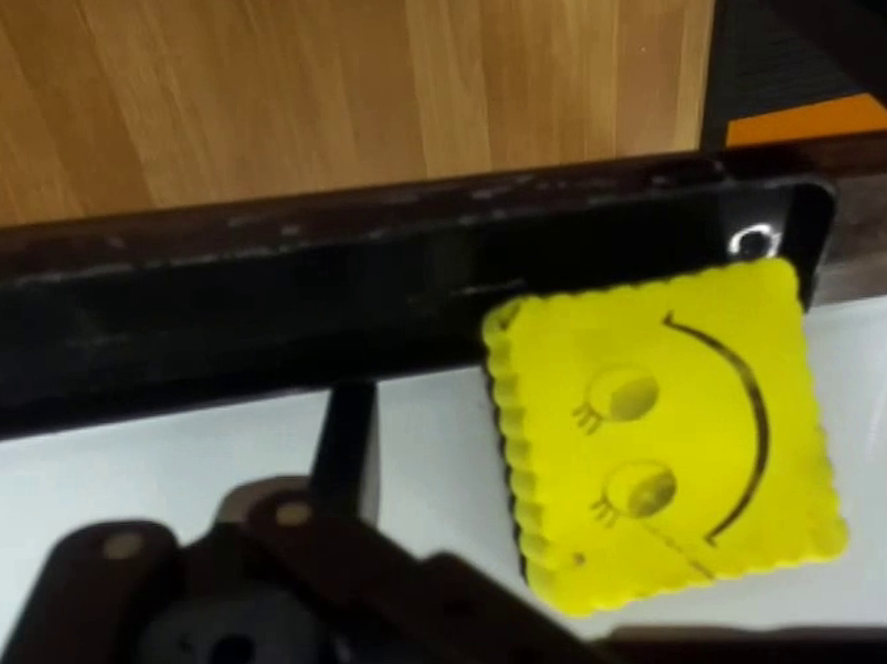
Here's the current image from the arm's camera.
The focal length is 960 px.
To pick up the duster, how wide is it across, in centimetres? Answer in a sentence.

I'd put it at 5.2 cm.

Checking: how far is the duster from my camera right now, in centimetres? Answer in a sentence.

It's about 15.3 cm away.

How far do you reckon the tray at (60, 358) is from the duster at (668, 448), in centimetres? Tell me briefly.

Around 10.1 cm, point to point.

